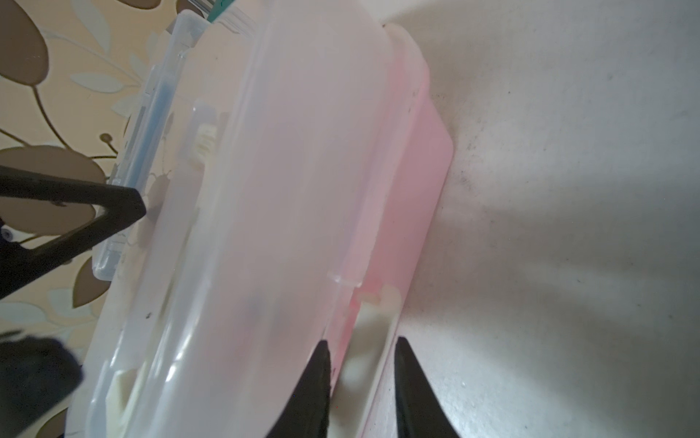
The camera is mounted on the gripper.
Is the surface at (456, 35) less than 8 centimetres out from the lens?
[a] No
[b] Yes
a
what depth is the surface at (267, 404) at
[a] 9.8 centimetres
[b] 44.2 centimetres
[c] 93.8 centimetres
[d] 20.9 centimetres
a
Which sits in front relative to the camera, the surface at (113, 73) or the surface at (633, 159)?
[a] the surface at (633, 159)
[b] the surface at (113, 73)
a
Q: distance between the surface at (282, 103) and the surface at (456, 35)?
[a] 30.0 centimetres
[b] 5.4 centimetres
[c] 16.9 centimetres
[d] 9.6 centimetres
c
